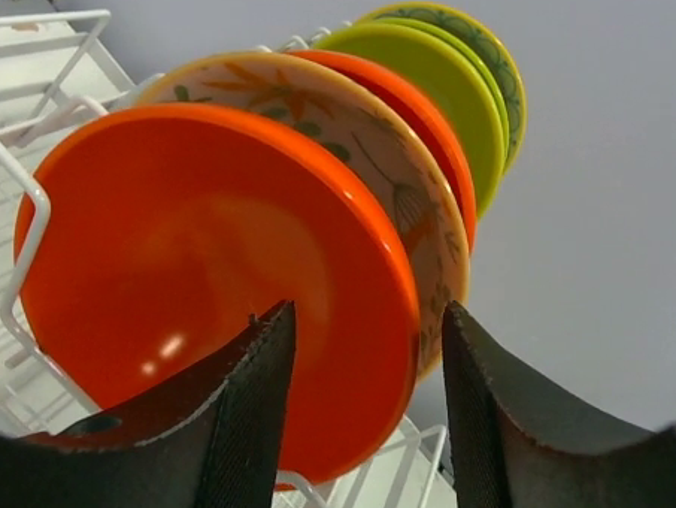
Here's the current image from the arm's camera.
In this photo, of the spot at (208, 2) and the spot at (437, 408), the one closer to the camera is the spot at (208, 2).
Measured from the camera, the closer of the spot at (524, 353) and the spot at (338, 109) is the spot at (338, 109).
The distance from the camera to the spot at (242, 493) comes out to 10.1 cm.
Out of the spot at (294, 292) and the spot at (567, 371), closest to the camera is the spot at (294, 292).
